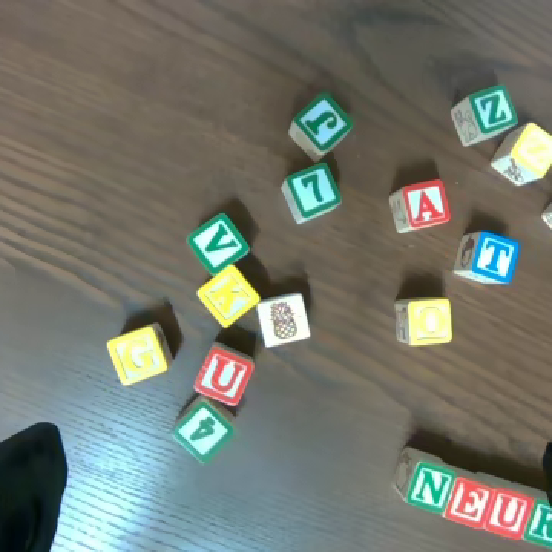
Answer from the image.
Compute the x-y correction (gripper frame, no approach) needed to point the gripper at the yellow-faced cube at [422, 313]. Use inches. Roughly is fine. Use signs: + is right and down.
3, 4
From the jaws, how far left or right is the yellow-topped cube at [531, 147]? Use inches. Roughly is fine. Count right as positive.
6
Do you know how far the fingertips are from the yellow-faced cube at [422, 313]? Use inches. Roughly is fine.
10
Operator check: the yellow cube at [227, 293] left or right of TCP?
left
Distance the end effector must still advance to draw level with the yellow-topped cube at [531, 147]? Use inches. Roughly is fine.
11
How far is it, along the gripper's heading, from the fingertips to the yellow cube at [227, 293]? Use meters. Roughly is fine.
0.21
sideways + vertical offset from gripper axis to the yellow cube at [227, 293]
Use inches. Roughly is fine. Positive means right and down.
-2, 3
